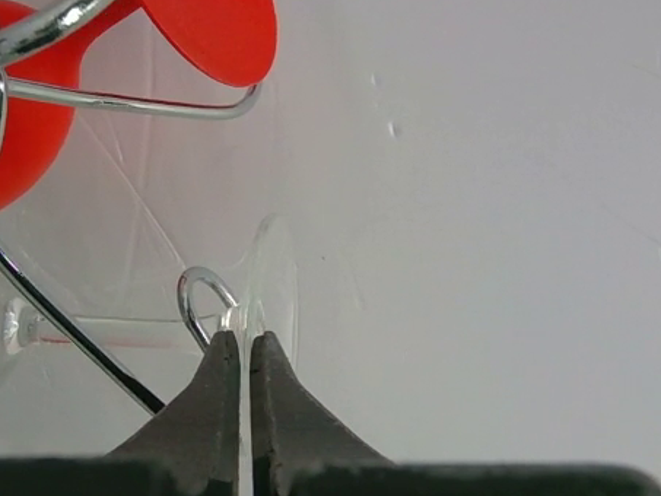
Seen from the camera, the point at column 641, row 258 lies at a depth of 26.3 cm.
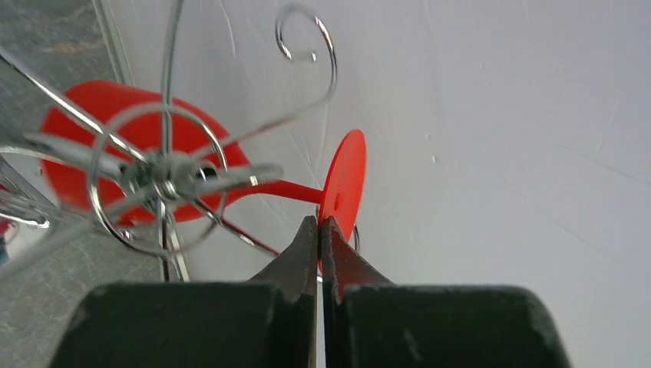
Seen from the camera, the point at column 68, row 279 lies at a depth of 36.1 cm.
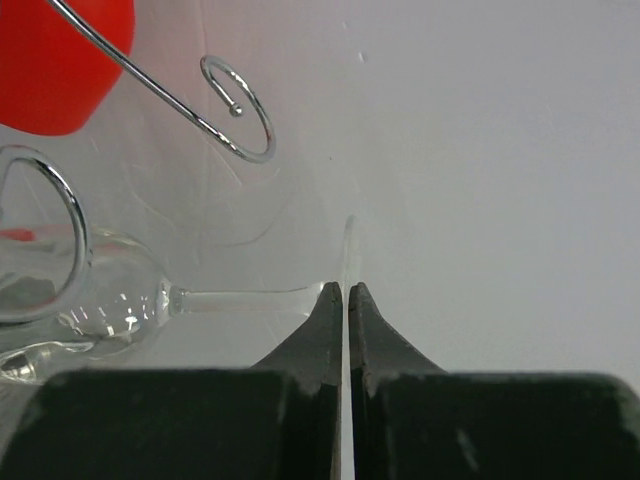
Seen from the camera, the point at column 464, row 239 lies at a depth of 26.9 cm.
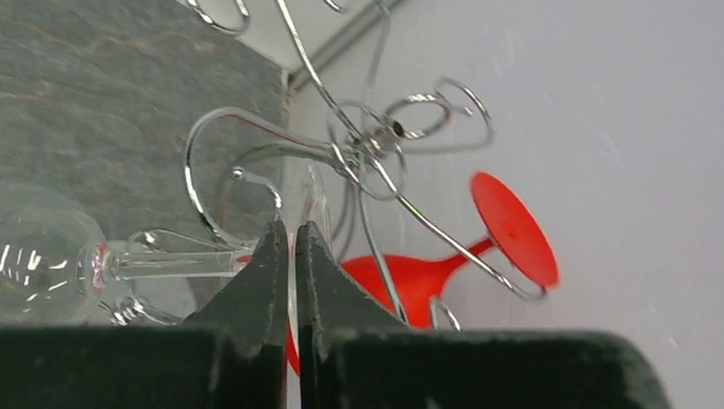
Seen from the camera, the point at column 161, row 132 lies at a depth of 58.2 cm.
